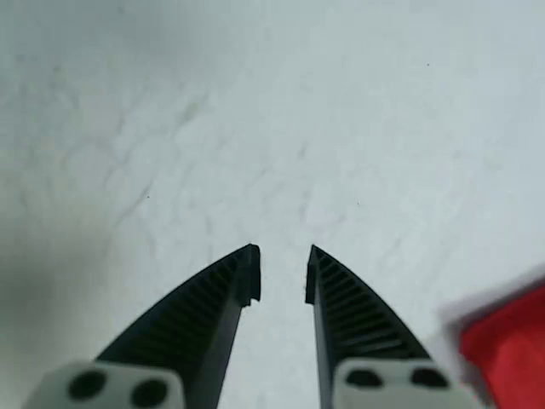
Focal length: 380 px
| depth reading for the red shirt near (508,343) | 241 mm |
| the surface at (495,362) distance to camera | 241 mm |
| deeper object, the surface at (288,200) vs the surface at (174,363) | The surface at (288,200) |
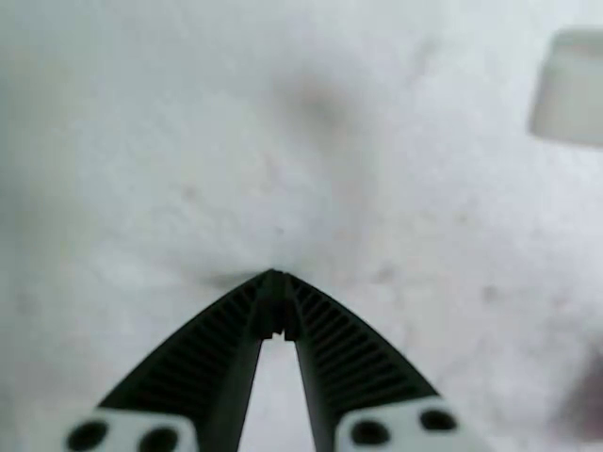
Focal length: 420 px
| depth reading for the surface at (56,216) | 132 mm |
| the blurred pale block near (570,85) distance to camera | 114 mm |
| deeper object, the surface at (575,211) vs the surface at (517,367) | The surface at (517,367) |
